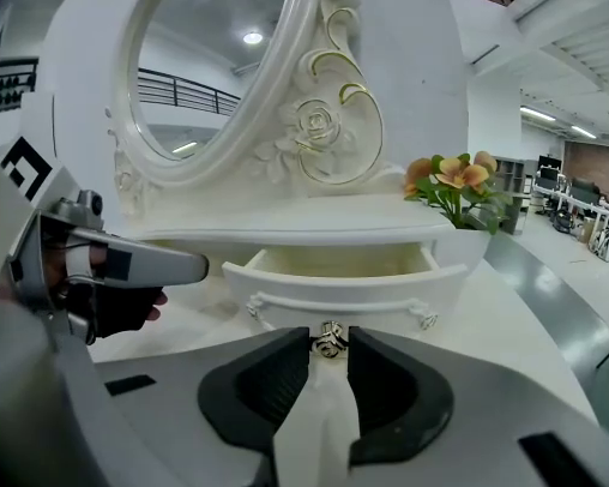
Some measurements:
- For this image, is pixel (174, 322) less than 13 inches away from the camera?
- yes
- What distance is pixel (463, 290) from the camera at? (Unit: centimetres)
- roughly 15.8 centimetres
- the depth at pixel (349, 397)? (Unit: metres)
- roughly 0.102 metres
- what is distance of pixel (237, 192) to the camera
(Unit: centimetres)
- roughly 29.4 centimetres
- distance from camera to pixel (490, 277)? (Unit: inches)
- roughly 6.3 inches
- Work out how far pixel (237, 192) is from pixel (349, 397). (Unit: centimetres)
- roughly 30.6 centimetres
